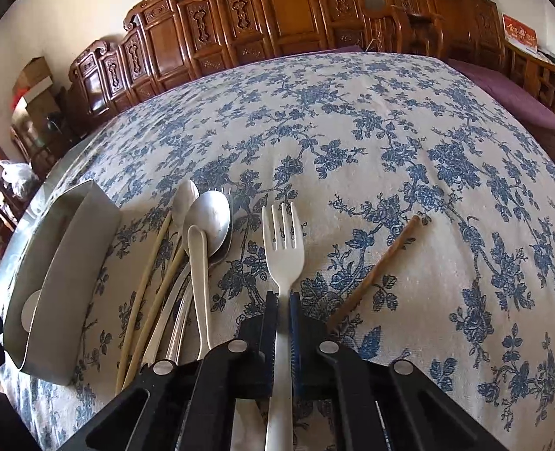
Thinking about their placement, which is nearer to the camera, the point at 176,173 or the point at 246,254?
the point at 246,254

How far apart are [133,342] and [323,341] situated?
5.41 inches

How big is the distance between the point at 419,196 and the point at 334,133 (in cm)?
10.9

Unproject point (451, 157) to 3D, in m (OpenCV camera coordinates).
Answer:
(0.158, -0.066, 0.171)

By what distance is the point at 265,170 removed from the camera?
20.8cm

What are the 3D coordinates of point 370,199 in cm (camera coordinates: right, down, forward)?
(6.7, -2.0, 16.2)

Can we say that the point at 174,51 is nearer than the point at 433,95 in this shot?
No

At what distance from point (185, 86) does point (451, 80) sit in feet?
2.059

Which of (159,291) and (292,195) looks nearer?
(159,291)

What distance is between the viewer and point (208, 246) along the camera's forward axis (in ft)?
0.524

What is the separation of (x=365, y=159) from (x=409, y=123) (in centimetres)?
9.0

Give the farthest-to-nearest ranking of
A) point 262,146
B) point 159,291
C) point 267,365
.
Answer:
point 262,146, point 159,291, point 267,365

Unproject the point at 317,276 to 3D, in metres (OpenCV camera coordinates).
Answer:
(0.023, 0.030, 0.136)

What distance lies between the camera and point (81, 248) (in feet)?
0.540

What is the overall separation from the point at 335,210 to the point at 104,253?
22.0 centimetres

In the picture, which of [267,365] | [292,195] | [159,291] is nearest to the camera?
[267,365]

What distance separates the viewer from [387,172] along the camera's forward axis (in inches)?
6.88

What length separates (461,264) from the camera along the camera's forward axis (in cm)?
11.5

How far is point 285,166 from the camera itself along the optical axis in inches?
8.00

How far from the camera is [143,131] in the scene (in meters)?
0.394

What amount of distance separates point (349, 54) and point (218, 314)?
58.0 cm

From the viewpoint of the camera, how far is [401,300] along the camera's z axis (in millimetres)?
114

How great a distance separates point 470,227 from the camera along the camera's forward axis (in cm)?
12.7
